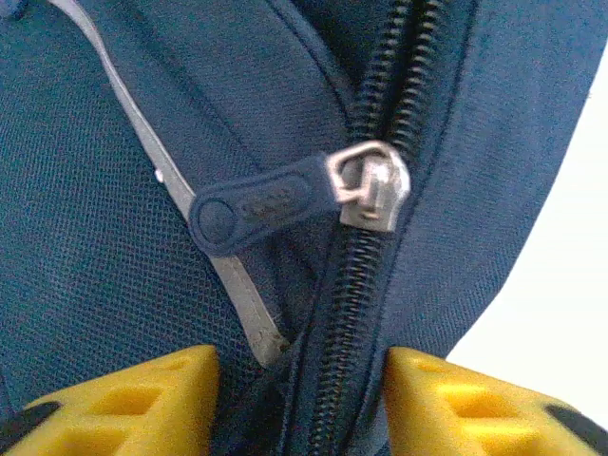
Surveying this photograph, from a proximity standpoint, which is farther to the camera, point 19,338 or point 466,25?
point 19,338

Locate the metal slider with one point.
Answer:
[372,185]

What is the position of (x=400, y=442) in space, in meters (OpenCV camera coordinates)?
(0.023, 0.047, 0.082)

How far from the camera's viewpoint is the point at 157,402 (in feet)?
0.21

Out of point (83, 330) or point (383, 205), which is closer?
point (383, 205)

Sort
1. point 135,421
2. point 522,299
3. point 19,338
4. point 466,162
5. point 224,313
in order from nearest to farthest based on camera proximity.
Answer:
point 135,421 → point 466,162 → point 224,313 → point 19,338 → point 522,299

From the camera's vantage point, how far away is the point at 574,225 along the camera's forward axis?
0.18 metres

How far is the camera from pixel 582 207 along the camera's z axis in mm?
179

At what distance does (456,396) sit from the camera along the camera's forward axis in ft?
0.23

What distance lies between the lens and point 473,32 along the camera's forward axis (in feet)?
0.23

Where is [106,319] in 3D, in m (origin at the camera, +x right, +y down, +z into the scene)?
(-0.060, 0.028, 0.117)

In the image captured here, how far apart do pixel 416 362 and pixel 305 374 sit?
0.03m

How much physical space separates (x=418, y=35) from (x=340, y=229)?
3.9cm

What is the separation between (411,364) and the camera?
0.264ft

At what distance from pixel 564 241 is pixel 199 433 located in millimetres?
182

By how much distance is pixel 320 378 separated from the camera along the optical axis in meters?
0.08

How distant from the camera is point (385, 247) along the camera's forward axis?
3.12 inches

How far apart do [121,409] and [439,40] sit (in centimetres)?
9.4
